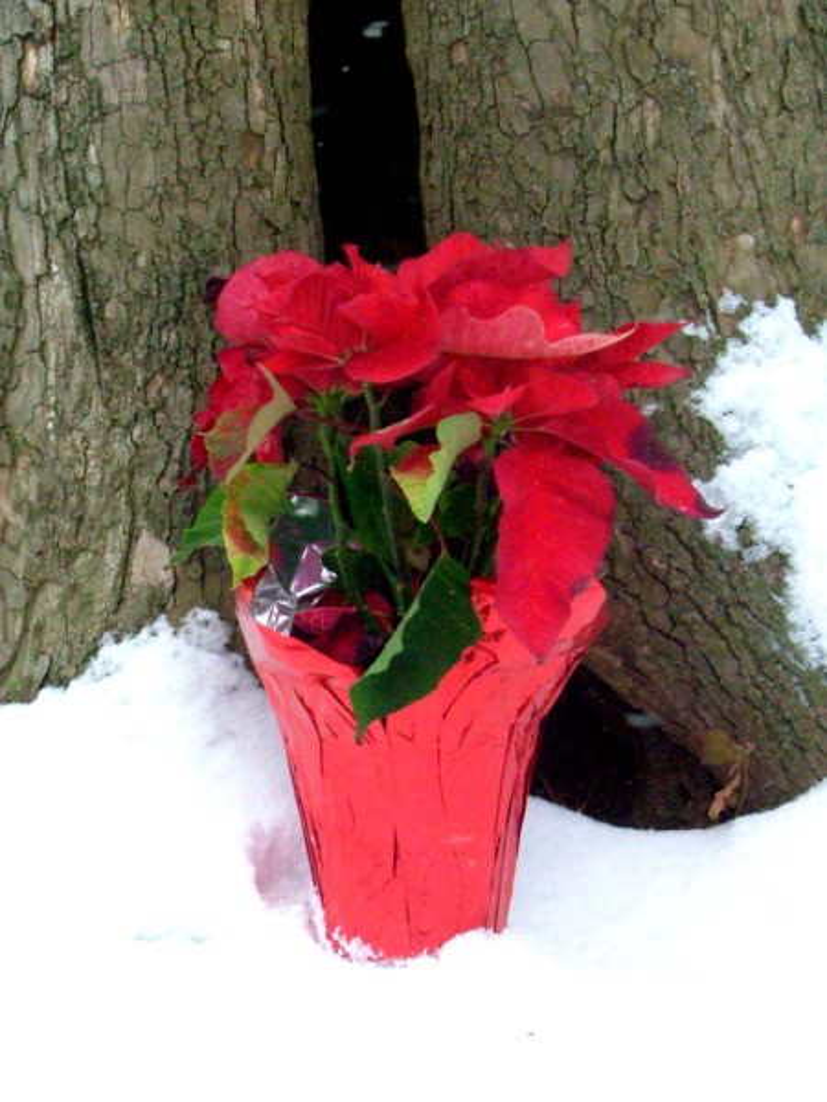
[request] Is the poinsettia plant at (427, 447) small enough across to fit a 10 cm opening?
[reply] nope
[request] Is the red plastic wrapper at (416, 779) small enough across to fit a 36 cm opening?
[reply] yep
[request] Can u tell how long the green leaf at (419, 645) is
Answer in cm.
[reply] around 8.7 cm
